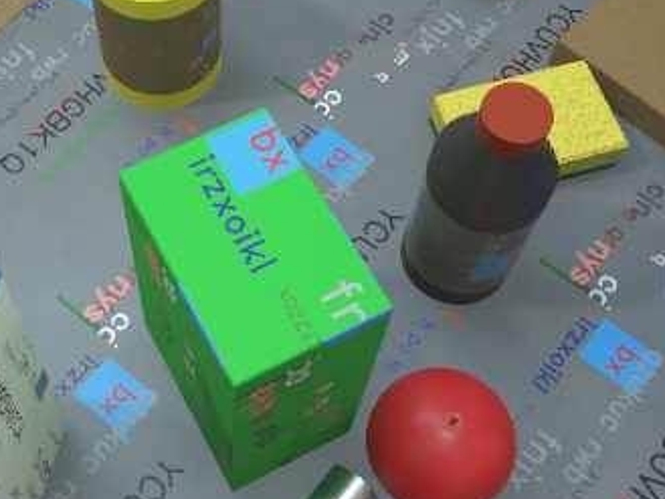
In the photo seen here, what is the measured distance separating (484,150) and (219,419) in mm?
159

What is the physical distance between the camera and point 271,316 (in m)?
0.392

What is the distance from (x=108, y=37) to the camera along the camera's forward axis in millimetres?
566

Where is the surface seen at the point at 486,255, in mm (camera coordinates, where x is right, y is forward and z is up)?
(71, 522, -3)

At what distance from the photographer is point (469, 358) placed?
56.5cm

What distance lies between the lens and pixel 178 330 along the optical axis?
17.63 inches

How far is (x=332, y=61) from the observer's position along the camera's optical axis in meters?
0.636

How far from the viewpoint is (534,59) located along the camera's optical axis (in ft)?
2.124

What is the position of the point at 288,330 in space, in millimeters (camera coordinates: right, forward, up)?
(-16, 391, -29)

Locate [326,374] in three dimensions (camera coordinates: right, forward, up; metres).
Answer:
(-0.003, 0.429, -0.049)

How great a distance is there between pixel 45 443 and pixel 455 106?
279mm

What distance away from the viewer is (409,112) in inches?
24.61

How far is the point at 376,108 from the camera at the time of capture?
62.5 centimetres

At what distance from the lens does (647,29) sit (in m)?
0.633
